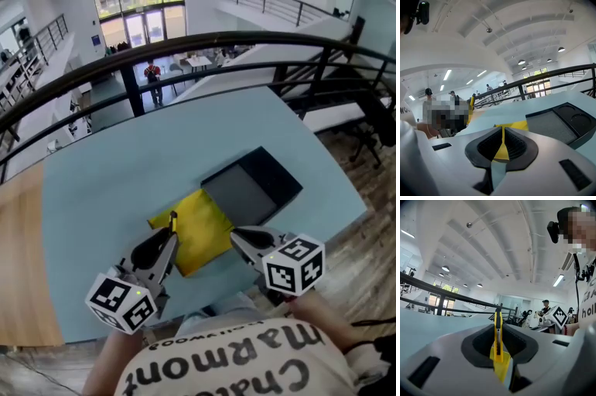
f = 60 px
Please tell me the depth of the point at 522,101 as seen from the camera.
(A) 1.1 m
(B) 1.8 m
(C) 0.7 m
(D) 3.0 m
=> C
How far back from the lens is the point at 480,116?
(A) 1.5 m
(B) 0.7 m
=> B
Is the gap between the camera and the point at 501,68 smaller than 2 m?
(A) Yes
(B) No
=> B
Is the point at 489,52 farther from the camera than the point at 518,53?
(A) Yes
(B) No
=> B
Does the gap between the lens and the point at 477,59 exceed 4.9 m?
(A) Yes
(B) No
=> B
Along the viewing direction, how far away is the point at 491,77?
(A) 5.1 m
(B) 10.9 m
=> A
